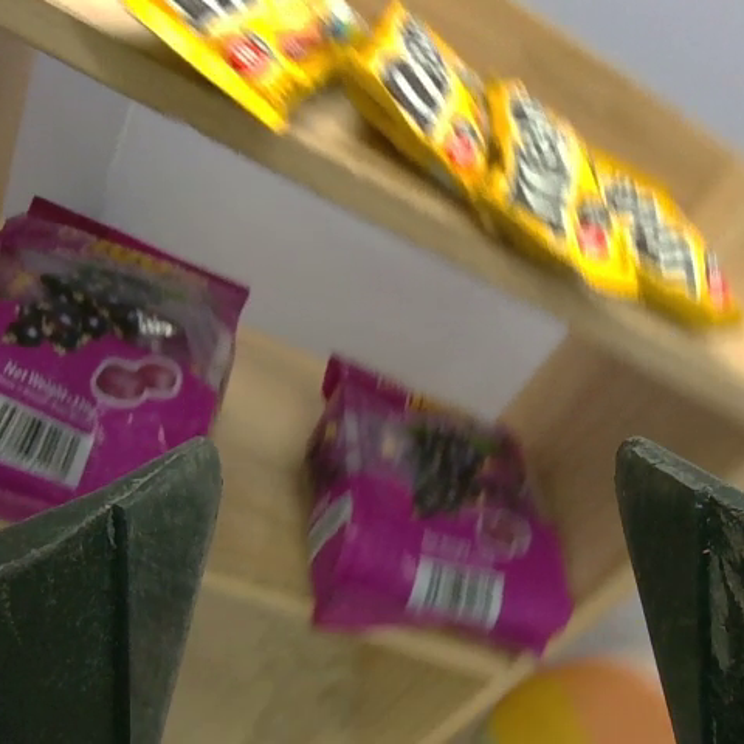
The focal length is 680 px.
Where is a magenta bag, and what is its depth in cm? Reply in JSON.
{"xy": [433, 541], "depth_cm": 32.4}
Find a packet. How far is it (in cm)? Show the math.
Pixel: (414, 92)
Endpoints: (362, 42), (485, 155)
Span in pixels = √((485 - 362)² + (155 - 42)²) = 167 px
Real span ≈ 5.5 cm
Depth = focal length × real span / span in pixels = 680 × 5.5 / 167 = 22.4 cm
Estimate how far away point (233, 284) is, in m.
0.396
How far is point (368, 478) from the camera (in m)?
0.337
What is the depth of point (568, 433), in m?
0.418
